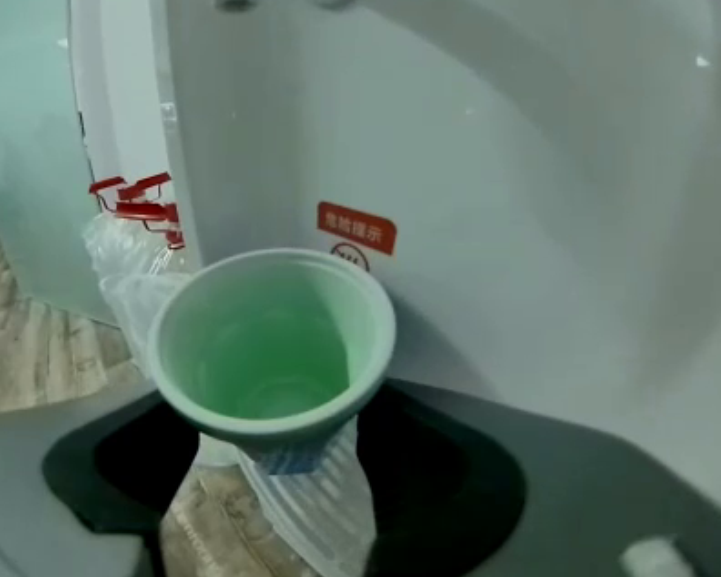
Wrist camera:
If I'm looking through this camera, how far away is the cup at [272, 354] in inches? Around 4.2 inches.
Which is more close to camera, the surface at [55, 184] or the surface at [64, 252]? The surface at [55, 184].
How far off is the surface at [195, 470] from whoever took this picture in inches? Around 18.5 inches.
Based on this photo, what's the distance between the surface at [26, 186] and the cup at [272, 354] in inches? Around 46.9 inches.
